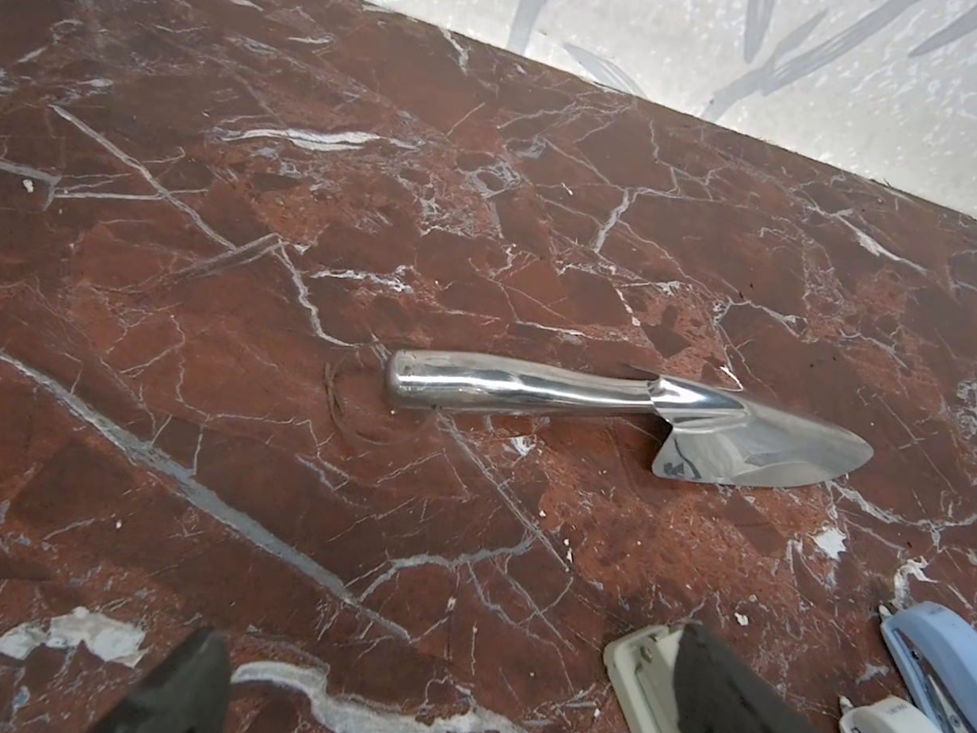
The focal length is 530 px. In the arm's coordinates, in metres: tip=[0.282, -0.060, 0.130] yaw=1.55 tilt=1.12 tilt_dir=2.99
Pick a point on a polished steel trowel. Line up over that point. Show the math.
Polished steel trowel: pixel (745, 442)
Where the gripper would land: (354, 719)
Error right in the image ≈ 0.192 m
Error up in the image ≈ 0.114 m
Image right, in the arm's axes = (cos(yaw), sin(yaw)) = (cos(1.55), sin(1.55)) = (0.021, 1.000)
Image up, in the arm's axes = (-sin(yaw), cos(yaw)) = (-1.000, 0.021)
Move = error right × image right + error up × image up = 0.192 × (0.021, 1.000) + 0.114 × (-1.000, 0.021) = (-0.110, 0.194) m
New position = tip + move = (0.282, -0.060) + (-0.110, 0.194) = (0.172, 0.134) m
Distance to move = √((-0.110)² + 0.194²) = 0.223 m
Already lined up (within 0.02 m)? 0.223 ≥ 0.02, so no
